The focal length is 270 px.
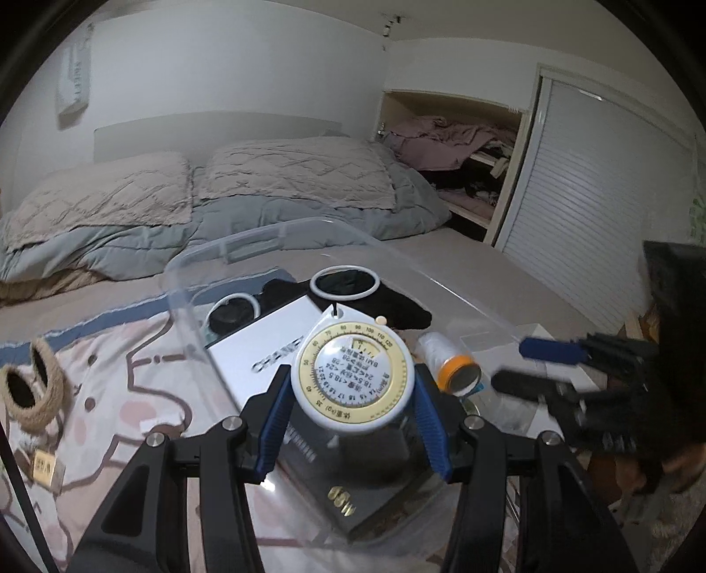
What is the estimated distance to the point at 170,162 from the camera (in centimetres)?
61.2

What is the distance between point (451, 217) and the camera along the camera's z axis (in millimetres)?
1117

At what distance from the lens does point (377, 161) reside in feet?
3.167

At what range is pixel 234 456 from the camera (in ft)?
0.213

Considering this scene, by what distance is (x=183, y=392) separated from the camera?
13.14 inches

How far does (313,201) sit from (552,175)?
86.7cm

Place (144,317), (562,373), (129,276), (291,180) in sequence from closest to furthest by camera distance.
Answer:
(144,317)
(562,373)
(129,276)
(291,180)

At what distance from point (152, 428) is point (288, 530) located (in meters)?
0.213

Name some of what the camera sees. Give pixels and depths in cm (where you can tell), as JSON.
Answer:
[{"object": "clear plastic bin", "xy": [283, 232]}, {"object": "small yellow tag", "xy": [44, 467]}, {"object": "yellow dial", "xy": [352, 380], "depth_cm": 10.4}]

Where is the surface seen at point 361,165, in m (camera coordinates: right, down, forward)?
(0.041, -0.504, 0.906)

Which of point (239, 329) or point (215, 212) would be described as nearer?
point (239, 329)

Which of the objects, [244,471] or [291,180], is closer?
[244,471]

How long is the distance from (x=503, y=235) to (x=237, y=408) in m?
1.085

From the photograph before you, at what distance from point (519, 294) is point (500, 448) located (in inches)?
33.78

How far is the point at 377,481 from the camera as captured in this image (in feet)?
0.413

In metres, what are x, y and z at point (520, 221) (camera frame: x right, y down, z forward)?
(0.655, -0.315, 0.863)

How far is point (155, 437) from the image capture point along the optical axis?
0.208 feet

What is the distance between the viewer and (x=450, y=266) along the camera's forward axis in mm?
824
